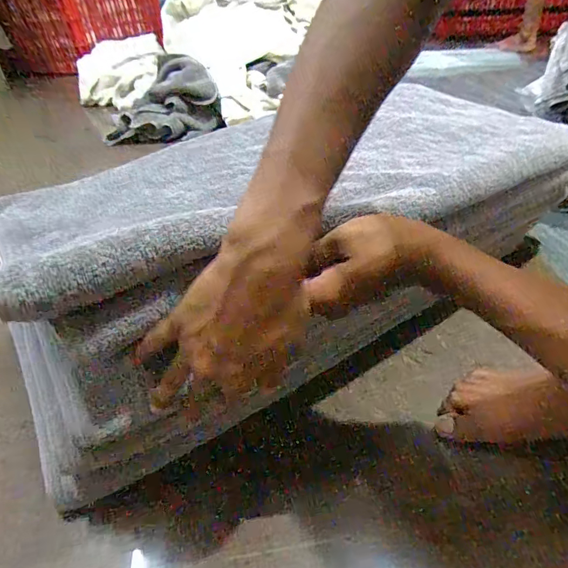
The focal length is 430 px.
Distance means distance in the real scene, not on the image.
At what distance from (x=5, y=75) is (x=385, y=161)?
228.0cm

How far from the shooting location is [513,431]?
0.423 metres

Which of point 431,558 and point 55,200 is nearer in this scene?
point 431,558

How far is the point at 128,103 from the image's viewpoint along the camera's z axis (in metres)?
1.472

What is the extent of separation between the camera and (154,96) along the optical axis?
1.197m

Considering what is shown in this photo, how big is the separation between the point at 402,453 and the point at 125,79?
158.5cm

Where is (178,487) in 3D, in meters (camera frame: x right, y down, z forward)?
(-0.104, 0.201, 0.429)

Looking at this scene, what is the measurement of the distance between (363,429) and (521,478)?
0.151 m

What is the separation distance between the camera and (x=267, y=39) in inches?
49.08

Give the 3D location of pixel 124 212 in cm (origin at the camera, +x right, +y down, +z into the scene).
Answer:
(-17.3, -7.8, 46.3)

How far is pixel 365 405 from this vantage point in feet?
1.621

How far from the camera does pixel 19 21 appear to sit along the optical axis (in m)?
1.959

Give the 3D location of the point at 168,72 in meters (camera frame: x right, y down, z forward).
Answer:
(-0.331, -0.607, 1.212)

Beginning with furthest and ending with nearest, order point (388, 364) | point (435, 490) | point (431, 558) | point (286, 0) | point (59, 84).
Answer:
point (59, 84)
point (286, 0)
point (388, 364)
point (435, 490)
point (431, 558)

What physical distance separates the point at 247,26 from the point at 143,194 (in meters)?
1.029

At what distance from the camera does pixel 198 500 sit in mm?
420

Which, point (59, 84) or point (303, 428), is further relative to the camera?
point (59, 84)

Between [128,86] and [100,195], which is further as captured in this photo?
[128,86]

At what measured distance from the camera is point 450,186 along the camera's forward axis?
0.439m

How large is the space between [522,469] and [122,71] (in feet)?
5.588

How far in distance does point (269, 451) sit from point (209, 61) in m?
1.168

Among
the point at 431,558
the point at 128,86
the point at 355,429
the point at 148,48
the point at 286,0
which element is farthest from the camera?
the point at 148,48

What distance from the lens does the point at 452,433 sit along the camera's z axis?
442 mm
